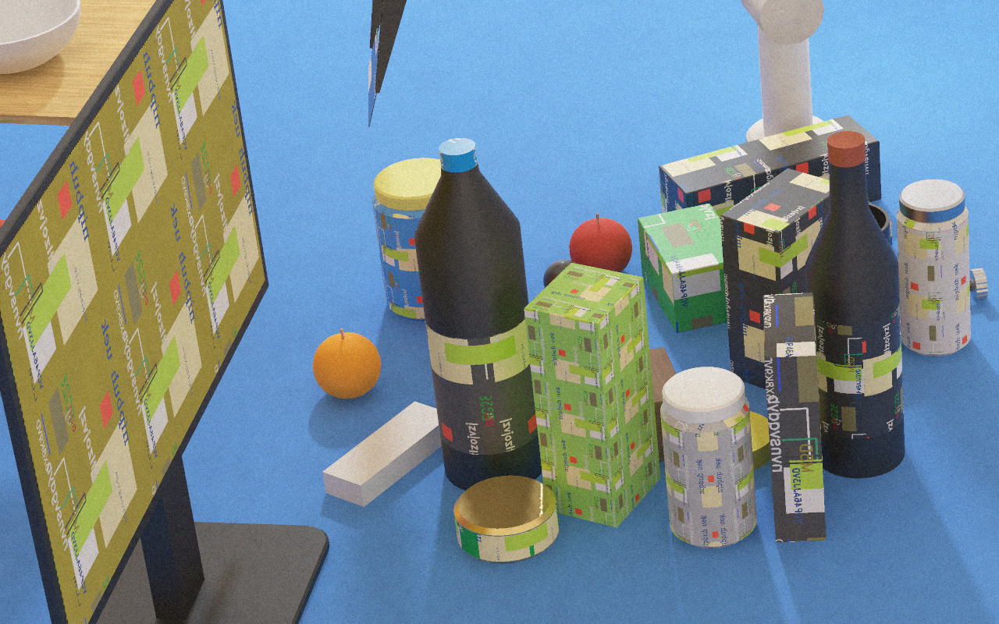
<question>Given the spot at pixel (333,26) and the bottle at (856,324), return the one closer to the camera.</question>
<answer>The bottle at (856,324).</answer>
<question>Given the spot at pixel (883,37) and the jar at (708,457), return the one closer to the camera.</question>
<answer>The jar at (708,457).</answer>
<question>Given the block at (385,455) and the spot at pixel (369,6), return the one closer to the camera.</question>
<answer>The block at (385,455).</answer>
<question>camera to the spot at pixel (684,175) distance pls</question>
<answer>About 2.80 m.</answer>
